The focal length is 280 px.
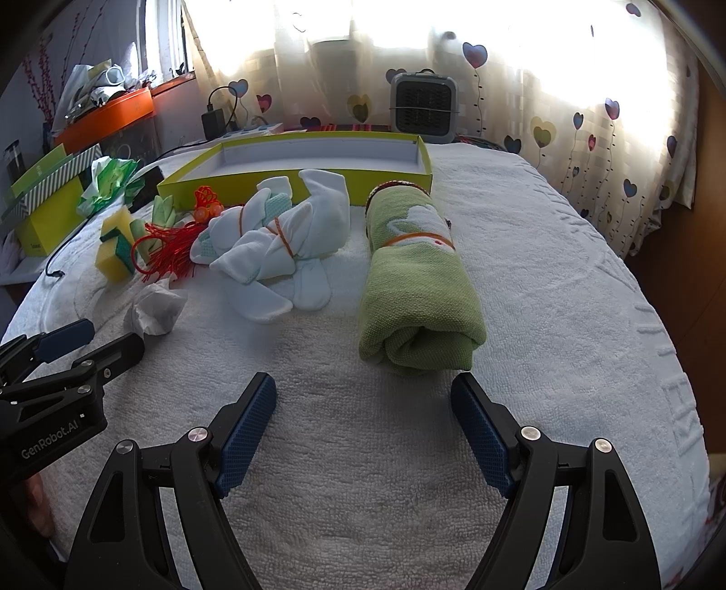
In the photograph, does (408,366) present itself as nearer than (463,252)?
Yes

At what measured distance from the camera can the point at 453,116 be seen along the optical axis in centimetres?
37.4

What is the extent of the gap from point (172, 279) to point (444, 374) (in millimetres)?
182

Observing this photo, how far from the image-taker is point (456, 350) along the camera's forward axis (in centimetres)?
10.5

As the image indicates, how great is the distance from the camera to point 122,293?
0.535ft

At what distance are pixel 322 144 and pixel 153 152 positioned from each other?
0.587 meters

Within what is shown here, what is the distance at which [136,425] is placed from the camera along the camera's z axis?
0.097 m

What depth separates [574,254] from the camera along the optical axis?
19.3 cm

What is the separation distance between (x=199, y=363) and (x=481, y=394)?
0.132 metres

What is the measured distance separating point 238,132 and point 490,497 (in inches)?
26.44

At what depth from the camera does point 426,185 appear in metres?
0.204

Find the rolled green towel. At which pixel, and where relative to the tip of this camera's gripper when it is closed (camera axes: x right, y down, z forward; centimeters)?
(418,291), offset (2.0, -4.2, -2.5)

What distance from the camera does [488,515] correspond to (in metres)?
0.076

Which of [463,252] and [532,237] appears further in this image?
[532,237]

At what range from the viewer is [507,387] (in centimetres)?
11.5

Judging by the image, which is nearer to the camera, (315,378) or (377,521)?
(377,521)

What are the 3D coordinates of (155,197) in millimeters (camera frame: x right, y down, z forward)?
(-191, -99, 194)

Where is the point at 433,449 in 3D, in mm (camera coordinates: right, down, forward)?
(29, 58, 98)
